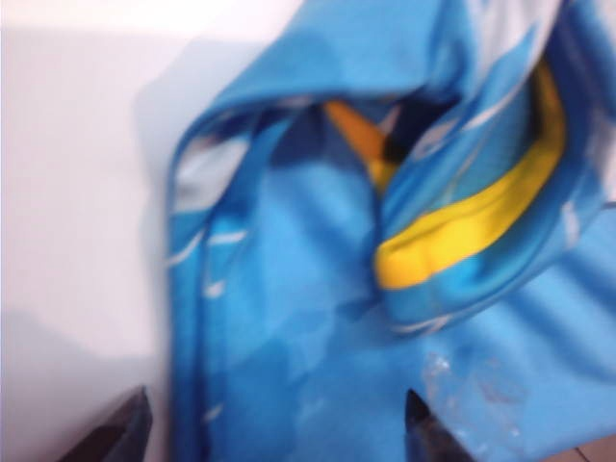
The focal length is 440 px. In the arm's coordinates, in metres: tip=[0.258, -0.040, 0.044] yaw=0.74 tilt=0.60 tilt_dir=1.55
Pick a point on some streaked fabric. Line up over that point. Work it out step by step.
Streaked fabric: at (409, 156)
Spot straight below the gripper: (244, 368)
Error right in the image ~ 0.038 m
Error up in the image ~ 0.057 m
Image right, in the arm's axes = (cos(yaw), sin(yaw)) = (cos(0.74), sin(0.74)) = (0.738, 0.674)
Image up, in the arm's axes = (-sin(yaw), cos(yaw)) = (-0.674, 0.738)
Move = error right * image right + error up * image up = 0.038 * (0.738, 0.674) + 0.057 * (-0.674, 0.738) = (-0.010, 0.068) m
New position = tip + move = (0.258, -0.040) + (-0.010, 0.068) = (0.248, 0.028) m
Length of the move = sqrt((-0.010)**2 + 0.068**2) = 0.069 m
Lined up to begin with (within 0.02 m)? 0.069 >= 0.02, so no
